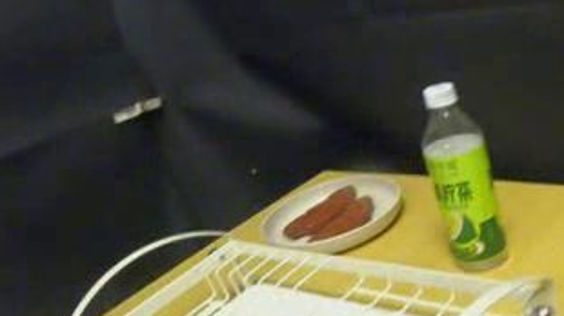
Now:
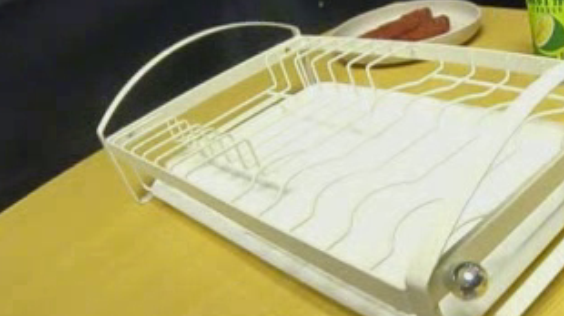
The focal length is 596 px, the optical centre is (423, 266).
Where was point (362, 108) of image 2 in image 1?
[300, 314]
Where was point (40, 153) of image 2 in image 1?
out of view
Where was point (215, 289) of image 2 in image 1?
out of view
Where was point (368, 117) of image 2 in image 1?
out of view
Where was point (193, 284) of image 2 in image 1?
out of view
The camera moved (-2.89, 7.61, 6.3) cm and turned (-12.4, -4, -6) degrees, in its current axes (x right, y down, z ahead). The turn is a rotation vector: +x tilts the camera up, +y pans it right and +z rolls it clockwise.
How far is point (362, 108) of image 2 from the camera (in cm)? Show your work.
Same point in image 1: (300, 314)
Lens distortion: too large to triangulate
Depth by eye ≈ 52.9 cm
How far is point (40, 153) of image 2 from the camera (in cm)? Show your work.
Same point in image 1: out of view, so can't triangulate
Depth by eye ≈ 90.6 cm
